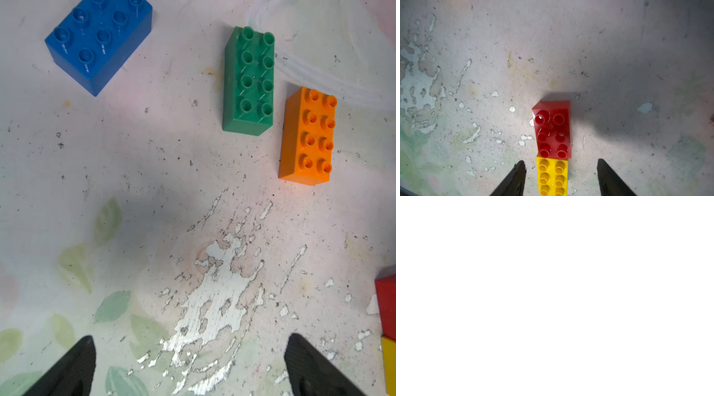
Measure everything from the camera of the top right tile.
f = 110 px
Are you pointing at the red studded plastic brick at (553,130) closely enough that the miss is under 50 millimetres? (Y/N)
Y.
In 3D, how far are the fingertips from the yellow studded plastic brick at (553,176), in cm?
3 centimetres.
